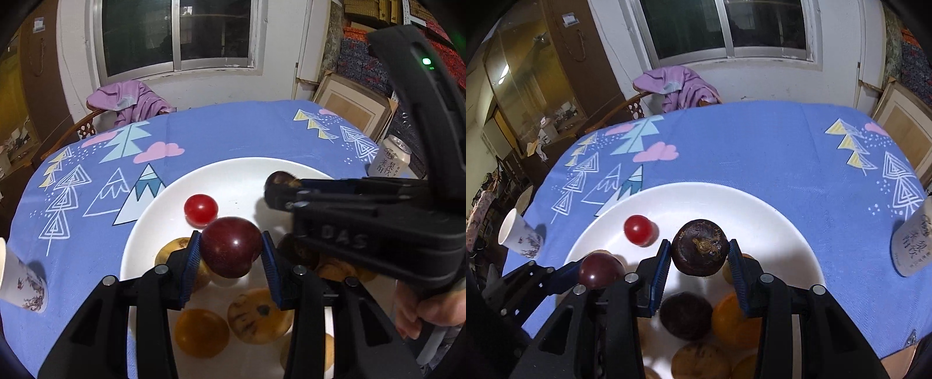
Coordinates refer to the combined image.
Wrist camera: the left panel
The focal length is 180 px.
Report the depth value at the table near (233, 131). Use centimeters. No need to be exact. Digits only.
32
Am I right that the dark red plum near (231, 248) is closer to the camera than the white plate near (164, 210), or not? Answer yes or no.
yes
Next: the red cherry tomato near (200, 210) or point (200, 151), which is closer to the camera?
red cherry tomato near (200, 210)
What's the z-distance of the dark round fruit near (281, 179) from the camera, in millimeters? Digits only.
153
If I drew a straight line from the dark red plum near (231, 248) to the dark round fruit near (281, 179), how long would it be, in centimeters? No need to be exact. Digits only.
8
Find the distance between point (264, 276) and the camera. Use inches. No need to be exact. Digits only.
6
